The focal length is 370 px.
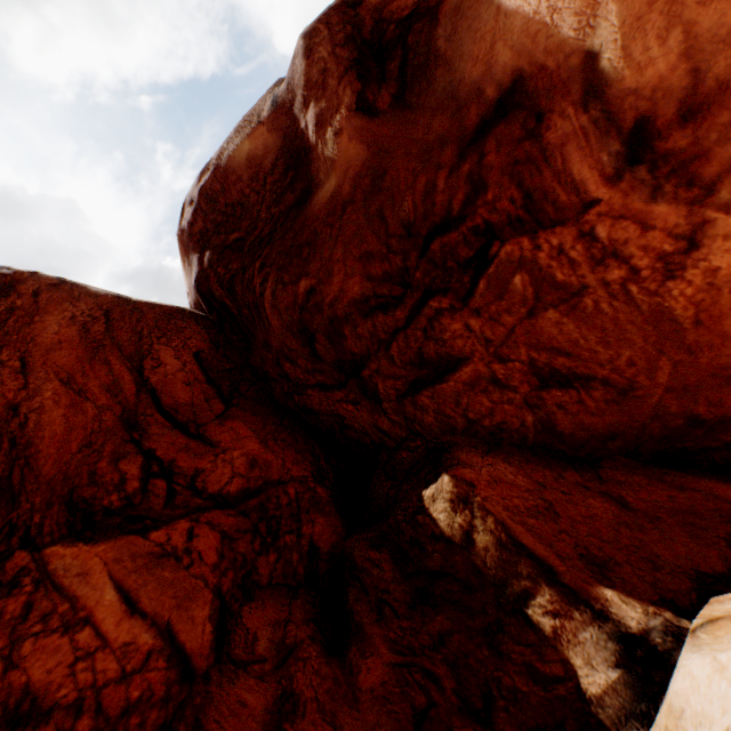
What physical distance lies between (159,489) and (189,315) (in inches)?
238

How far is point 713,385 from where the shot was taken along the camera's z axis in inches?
227

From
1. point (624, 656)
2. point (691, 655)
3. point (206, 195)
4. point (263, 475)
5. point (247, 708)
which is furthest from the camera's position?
point (206, 195)

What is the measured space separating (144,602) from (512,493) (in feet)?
20.2

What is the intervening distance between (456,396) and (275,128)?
327 inches

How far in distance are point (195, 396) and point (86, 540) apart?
448cm

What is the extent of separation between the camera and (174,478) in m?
7.63

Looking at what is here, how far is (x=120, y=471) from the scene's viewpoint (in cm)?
715

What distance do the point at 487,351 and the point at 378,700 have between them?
5.57 meters

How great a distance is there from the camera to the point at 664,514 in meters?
5.97

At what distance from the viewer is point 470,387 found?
750 centimetres

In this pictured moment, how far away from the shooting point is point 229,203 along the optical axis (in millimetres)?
11070

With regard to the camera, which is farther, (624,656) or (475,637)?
(475,637)

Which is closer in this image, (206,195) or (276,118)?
(276,118)

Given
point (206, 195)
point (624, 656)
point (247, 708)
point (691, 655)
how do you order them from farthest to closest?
point (206, 195) > point (247, 708) > point (624, 656) > point (691, 655)

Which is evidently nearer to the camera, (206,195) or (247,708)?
(247,708)

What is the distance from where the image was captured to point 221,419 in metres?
9.73

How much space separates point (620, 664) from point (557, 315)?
4622 mm

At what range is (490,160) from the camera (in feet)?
20.5

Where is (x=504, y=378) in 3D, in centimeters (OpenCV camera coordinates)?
(268, 25, 705)

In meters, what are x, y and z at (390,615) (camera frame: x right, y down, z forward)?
(0.41, 4.14, 6.07)

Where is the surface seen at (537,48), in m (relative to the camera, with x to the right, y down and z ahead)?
(2.58, -4.76, 5.48)

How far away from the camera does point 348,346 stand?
340 inches
